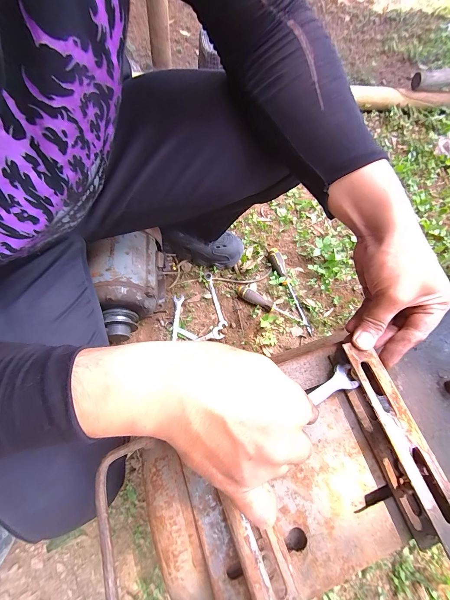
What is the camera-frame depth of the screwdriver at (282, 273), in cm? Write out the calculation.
Opposite edges: (271, 248), (312, 336)
Physical span across the line of sight ≈ 24.8 cm
Span in the image = √((312 − 271)² + (336 − 248)²) = 97 px
Focal length ≈ 270 px
Depth = focal length × physical span ÷ span in the image = 270 × 24.8 ÷ 97 = 69.0 cm
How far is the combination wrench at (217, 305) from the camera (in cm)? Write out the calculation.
Opposite edges: (210, 272), (222, 330)
Physical span across the line of sight ≈ 15.0 cm
Span in the image = √((222 − 210)² + (330 − 272)²) = 59 px
Depth = focal length × physical span ÷ span in the image = 270 × 15.0 ÷ 59 = 68.6 cm
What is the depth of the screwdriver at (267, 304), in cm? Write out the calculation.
Opposite edges: (239, 285), (299, 322)
Physical span across the line of sight ≈ 17.4 cm
Span in the image = √((299 − 239)² + (322 − 285)²) = 70 px
Depth = focal length × physical span ÷ span in the image = 270 × 17.4 ÷ 70 = 67.1 cm
